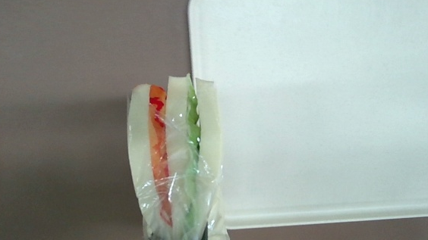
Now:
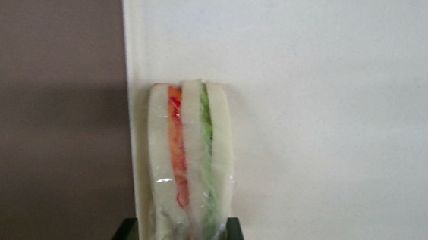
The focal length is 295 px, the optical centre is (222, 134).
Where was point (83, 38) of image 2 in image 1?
[162, 51]
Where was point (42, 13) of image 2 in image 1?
[135, 37]
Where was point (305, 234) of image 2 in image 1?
[315, 177]
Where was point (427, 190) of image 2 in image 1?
[398, 141]
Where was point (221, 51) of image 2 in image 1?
[252, 54]
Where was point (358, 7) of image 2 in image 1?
[341, 19]
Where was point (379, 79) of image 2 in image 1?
[359, 66]
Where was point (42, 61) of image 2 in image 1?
[134, 68]
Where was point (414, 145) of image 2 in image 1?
[387, 110]
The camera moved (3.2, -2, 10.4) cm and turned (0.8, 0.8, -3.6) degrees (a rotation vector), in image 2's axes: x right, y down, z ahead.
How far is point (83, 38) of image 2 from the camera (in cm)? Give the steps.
Same point in image 1: (162, 51)
Lens distortion: small
With the camera's turn undone = (162, 51) rotated by (-0.8, -0.8, 3.6) degrees = (163, 51)
Shift in x = 163 − 83 = 80 px
Pixels from centre = 163 − 222 = -59 px
Depth = (focal length × move right − pixels from centre × move ahead) ÷ shift = (295 × 3.2 − (-59) × 10.4) ÷ 80 = (944 − (-613.6)) ÷ 80 = 1557.6 ÷ 80 = 19.5 cm
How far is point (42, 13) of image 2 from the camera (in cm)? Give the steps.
Same point in image 1: (135, 37)
Lens distortion: small
With the camera's turn undone = (135, 37) rotated by (-0.8, -0.8, 3.6) degrees = (137, 36)
Shift in x = 137 − 42 = 95 px
Pixels from centre = 137 − 222 = -85 px
Depth = (focal length × move right − pixels from centre × move ahead) ÷ shift = (295 × 3.2 − (-85) × 10.4) ÷ 95 = (944 − (-884)) ÷ 95 = 1828 ÷ 95 = 19.2 cm
